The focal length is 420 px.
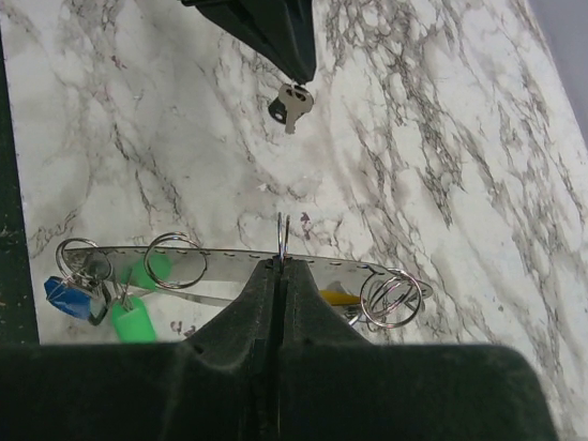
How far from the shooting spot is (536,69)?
1.987 feet

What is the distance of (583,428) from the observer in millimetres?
450

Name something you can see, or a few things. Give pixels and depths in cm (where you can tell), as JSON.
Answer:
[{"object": "yellow cap", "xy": [340, 298], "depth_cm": 15.6}, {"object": "green cap", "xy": [131, 319], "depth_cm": 27.9}, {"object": "keyring", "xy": [205, 258]}, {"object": "small key", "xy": [289, 106], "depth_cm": 27.1}, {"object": "blue cap", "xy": [69, 295]}]

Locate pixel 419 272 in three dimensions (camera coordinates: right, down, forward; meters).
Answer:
(0.123, 0.051, 0.410)

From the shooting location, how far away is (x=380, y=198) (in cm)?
41.4

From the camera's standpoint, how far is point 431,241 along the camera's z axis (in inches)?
16.82

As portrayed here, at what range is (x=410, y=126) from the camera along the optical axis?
459 millimetres

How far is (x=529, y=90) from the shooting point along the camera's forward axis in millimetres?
582

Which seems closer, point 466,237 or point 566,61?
point 466,237

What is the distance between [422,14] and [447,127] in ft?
0.52

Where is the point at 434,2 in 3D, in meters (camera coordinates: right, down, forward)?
(0.185, -0.287, 0.540)

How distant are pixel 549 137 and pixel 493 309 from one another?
0.29 m

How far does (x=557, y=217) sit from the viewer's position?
20.90 inches

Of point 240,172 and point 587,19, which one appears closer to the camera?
point 240,172

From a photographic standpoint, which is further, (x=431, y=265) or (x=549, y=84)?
(x=549, y=84)

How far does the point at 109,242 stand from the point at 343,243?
0.19m

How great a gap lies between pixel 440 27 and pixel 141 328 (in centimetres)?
50.0

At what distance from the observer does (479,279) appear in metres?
0.44
